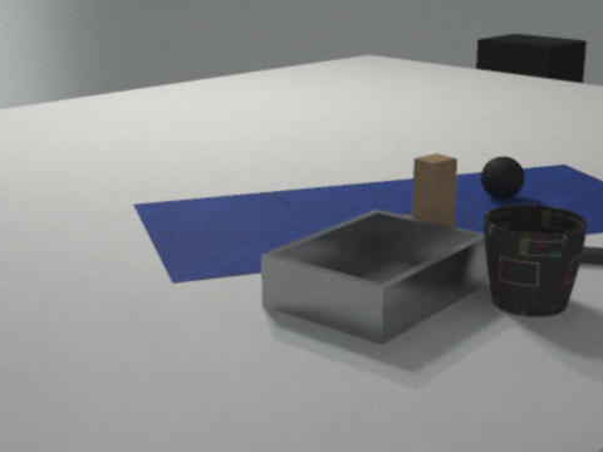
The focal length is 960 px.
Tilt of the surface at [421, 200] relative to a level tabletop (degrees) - 90°
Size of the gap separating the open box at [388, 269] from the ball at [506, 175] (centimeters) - 19.1 centimetres
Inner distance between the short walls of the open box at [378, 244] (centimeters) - 12.7 centimetres
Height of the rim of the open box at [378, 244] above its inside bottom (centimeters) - 3.3 centimetres
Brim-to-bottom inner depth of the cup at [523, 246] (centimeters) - 6.1 centimetres
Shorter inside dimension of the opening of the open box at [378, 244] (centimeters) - 9.3 centimetres
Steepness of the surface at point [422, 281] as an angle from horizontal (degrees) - 90°
